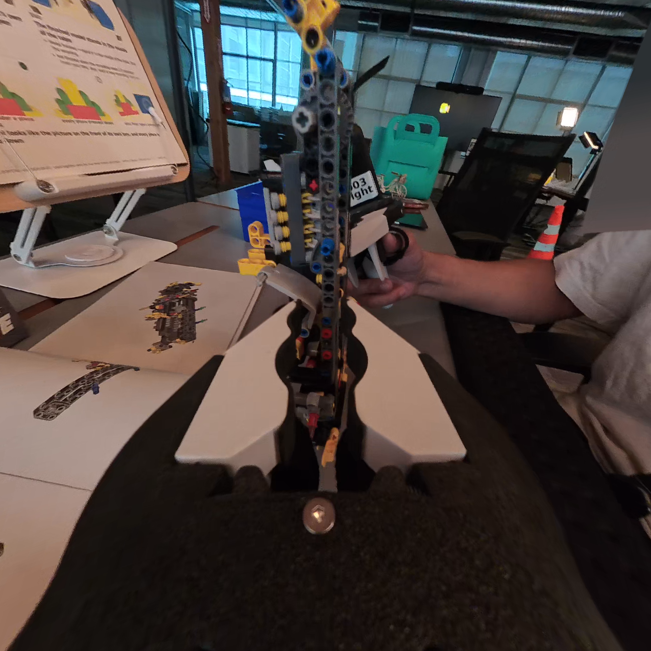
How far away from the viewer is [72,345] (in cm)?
28.4

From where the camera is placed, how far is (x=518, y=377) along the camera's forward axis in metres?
0.312

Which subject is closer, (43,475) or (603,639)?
(603,639)

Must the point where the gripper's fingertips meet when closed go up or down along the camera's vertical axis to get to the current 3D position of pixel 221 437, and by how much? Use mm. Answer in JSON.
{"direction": "down", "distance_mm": 42}

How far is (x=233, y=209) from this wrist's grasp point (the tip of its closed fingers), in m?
0.743

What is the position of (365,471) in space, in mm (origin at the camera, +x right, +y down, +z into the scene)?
(32, 119, 221)

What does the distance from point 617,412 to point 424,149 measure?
4.181 ft

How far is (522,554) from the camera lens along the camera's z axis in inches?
1.89

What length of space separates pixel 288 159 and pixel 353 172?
221 mm

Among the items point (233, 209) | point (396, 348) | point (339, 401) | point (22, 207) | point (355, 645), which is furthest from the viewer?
point (233, 209)

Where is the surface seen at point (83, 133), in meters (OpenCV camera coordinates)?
(-0.290, -0.230, 0.327)

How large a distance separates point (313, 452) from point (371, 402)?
17.2 centimetres

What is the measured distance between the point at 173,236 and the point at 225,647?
64.3 centimetres

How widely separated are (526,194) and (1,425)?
144.2 cm

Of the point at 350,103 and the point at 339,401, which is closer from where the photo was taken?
the point at 350,103

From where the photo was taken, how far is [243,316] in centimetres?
36.7

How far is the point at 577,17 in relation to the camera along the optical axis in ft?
12.625

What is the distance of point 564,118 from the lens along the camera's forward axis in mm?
4933

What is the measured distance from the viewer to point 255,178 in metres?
4.830

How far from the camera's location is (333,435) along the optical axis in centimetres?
15.5

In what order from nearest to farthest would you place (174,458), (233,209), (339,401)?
1. (174,458)
2. (339,401)
3. (233,209)

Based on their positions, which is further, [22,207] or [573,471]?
[22,207]

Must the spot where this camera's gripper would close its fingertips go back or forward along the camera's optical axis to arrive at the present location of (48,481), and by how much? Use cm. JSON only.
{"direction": "forward", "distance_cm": 2.1}

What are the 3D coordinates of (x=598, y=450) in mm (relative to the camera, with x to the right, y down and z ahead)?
(309, 141, 309)

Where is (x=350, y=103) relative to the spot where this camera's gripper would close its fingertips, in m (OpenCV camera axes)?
(0.009, -0.071, -0.047)

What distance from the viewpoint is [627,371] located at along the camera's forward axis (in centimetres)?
29.6

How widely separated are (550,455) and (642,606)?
0.092 meters
